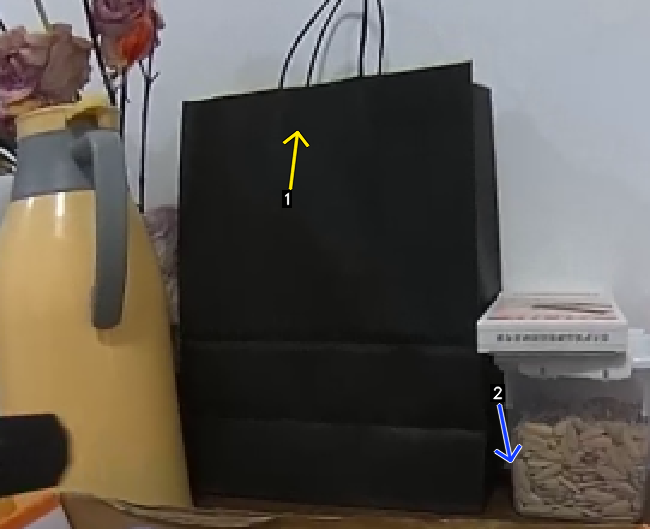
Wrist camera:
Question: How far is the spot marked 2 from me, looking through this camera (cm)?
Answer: 52.1

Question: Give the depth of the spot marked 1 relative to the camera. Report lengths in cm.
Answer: 54.8

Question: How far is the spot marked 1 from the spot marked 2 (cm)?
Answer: 30.3

